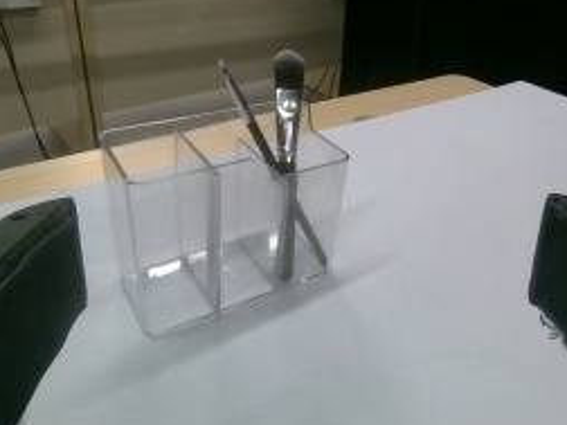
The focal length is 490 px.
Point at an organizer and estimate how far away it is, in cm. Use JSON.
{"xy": [223, 223], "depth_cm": 25.3}
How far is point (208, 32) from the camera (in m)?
1.609
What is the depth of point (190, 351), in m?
0.263
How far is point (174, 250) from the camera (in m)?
0.247
